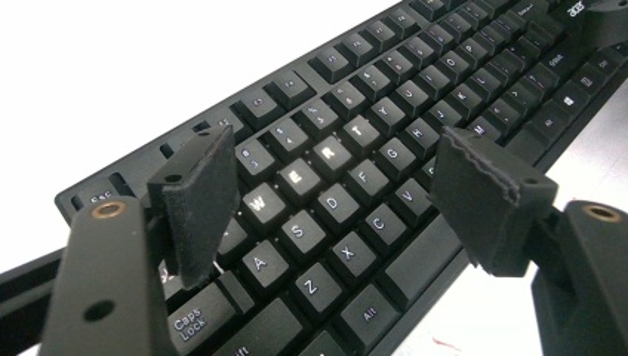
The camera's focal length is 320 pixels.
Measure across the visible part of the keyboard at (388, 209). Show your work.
Real span ≈ 13.1 cm
Edge pixels: (302, 56), (438, 296)
Span in pixels = √((438 − 302)² + (296 − 56)²) = 276 px
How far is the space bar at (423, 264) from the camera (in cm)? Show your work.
Real span ≈ 1.5 cm
Edge pixels: (406, 248), (435, 276)
Span in pixels = √((435 − 406)² + (276 − 248)²) = 40 px
Distance = focal length × real span / span in pixels = 320 × 1.5 / 40 = 12.0 cm
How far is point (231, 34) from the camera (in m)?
0.196
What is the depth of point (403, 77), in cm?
17.0
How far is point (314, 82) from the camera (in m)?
0.163
